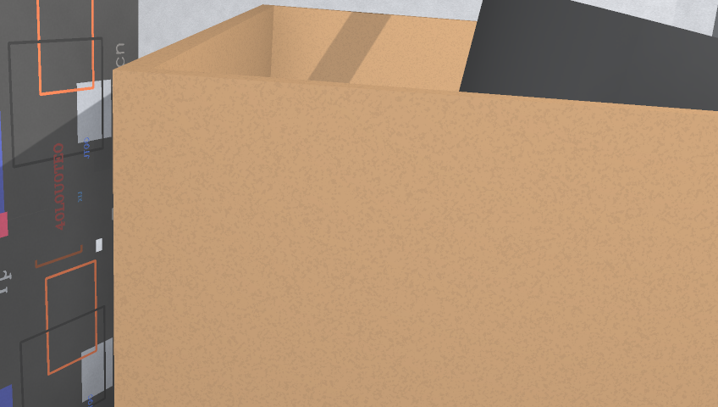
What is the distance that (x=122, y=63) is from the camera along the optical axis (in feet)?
1.117

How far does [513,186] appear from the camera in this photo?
0.246 metres

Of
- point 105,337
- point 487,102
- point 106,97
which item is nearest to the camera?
point 487,102

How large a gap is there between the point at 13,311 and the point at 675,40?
10.06 inches

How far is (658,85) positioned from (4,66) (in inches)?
8.78

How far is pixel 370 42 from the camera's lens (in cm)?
61.9

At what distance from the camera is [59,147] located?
320 millimetres

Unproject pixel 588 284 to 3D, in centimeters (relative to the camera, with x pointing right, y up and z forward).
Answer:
(7.0, -2.5, 25.4)

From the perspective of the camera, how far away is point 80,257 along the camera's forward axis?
0.341 metres

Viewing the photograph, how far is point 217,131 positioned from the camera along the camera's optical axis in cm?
24.1

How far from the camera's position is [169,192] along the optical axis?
246 millimetres

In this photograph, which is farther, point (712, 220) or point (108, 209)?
point (108, 209)

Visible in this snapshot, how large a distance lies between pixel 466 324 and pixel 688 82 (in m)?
0.107

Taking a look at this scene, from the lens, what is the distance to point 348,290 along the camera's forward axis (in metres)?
0.254

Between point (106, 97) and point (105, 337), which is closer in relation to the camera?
point (106, 97)

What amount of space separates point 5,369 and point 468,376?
0.178 m

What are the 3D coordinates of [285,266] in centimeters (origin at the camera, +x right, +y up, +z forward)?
(-2.2, -1.9, 25.2)

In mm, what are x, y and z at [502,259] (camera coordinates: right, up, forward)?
(43, -17, 252)

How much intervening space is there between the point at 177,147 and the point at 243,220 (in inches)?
1.13

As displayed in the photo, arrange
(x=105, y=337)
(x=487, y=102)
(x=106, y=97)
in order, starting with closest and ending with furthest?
1. (x=487, y=102)
2. (x=106, y=97)
3. (x=105, y=337)

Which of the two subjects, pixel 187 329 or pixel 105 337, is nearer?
pixel 187 329

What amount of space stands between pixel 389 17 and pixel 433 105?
1.282ft

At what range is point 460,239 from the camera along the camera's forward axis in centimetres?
25.0
